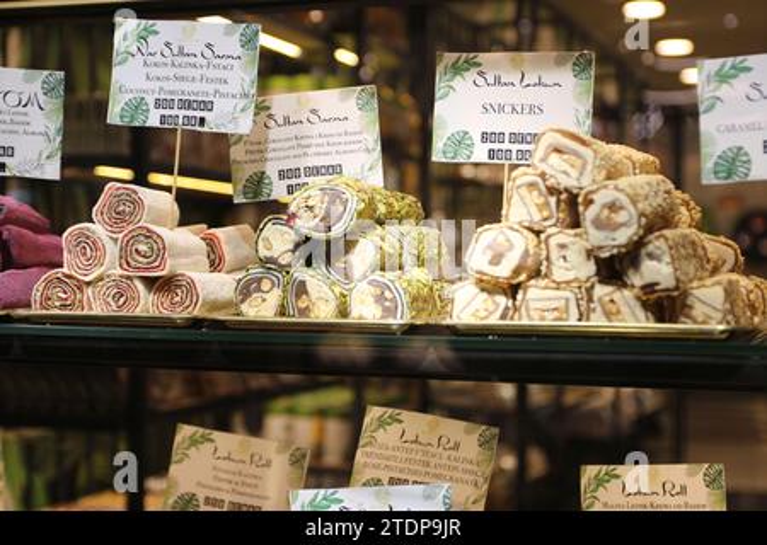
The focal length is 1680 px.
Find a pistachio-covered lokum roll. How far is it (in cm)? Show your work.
Position in the image: (348, 206)
Edge pixels: (288, 210), (420, 203)
Size in pixels = sqrt((420 - 288)**2 + (210 - 203)**2) = 132 px
True size ~ 7.5 cm
Depth = focal length * true size / size in pixels = 1680 * 7.5 / 132 = 95.5 cm
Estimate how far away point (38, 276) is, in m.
1.027
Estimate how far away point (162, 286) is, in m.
0.976
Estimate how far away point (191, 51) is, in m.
1.018
